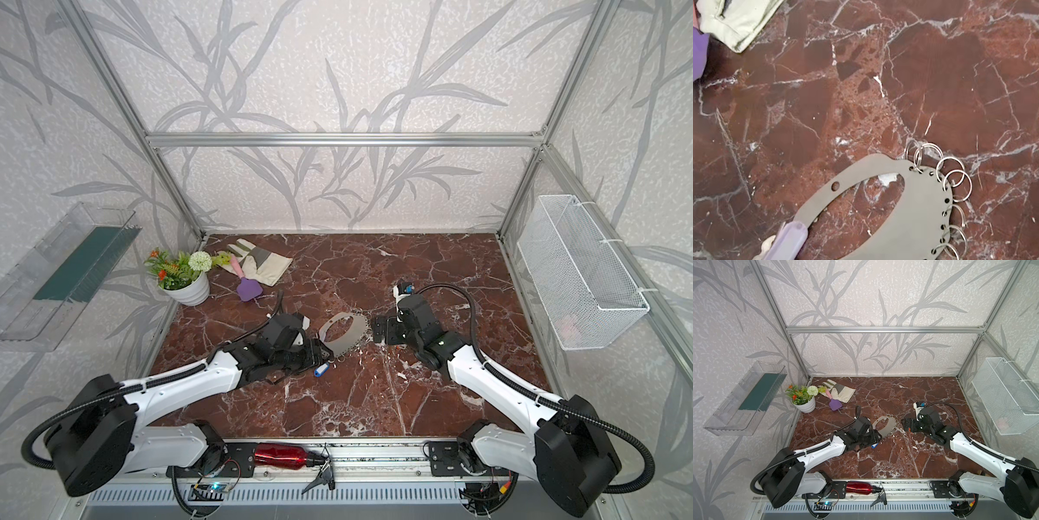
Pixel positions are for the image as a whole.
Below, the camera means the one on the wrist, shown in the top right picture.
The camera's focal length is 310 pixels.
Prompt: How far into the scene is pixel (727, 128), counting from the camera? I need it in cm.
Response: Around 41.7 centimeters

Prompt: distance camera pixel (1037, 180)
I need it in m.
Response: Around 0.205 meters

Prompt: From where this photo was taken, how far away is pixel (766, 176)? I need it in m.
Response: Around 0.351 meters

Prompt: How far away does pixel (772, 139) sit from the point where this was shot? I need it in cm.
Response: Around 36.9 centimeters

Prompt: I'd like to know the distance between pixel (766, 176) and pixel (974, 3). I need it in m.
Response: Around 0.260 meters

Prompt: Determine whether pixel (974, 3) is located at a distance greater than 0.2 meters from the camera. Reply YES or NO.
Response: YES

